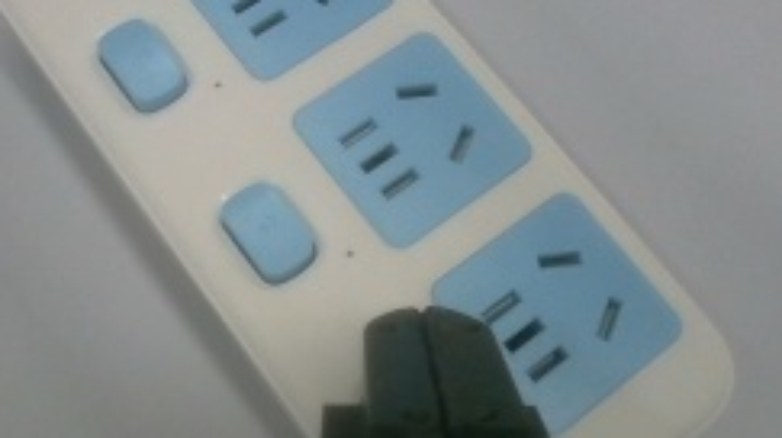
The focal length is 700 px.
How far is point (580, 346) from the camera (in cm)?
12.4
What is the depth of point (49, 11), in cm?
13.7
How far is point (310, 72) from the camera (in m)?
0.14
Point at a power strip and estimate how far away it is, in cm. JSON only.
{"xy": [352, 181], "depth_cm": 13.0}
